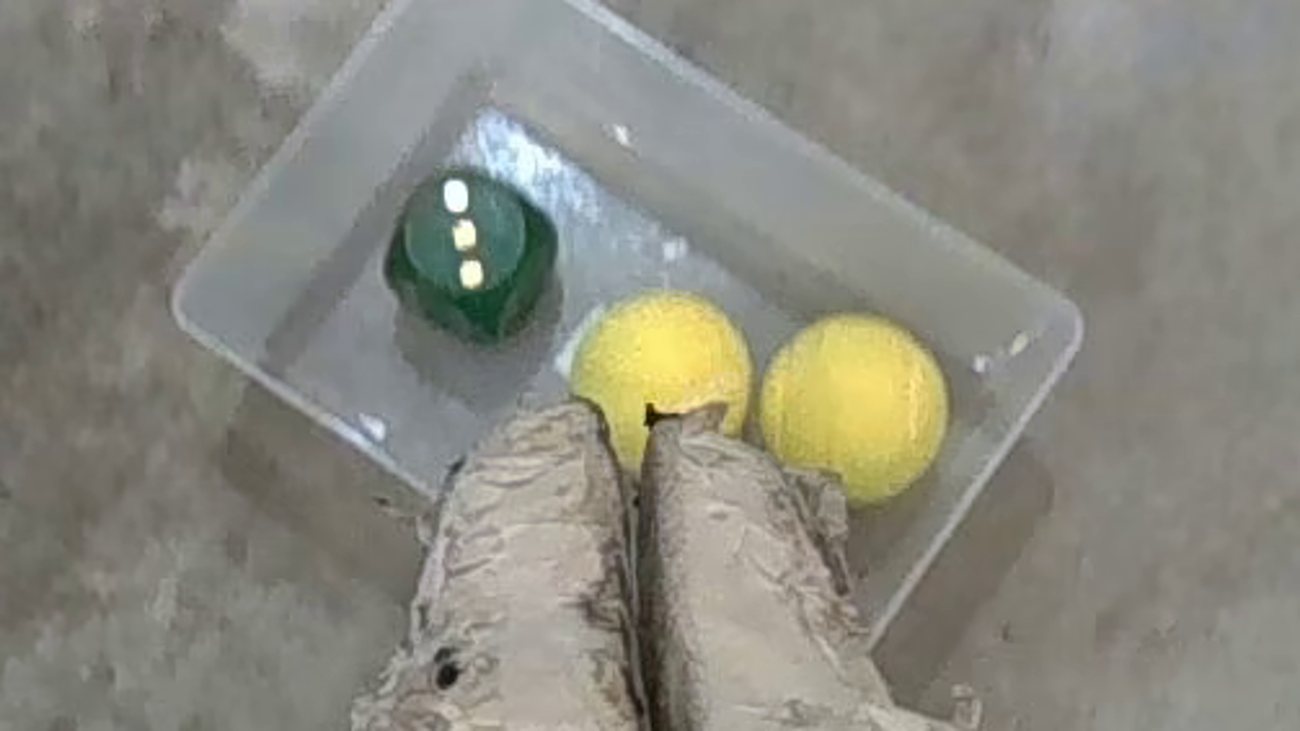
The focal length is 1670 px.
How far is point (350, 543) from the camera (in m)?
0.643
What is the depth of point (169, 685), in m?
0.639
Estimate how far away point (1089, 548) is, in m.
0.616
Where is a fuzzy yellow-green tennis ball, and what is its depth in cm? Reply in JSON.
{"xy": [849, 380], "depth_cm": 57.3}
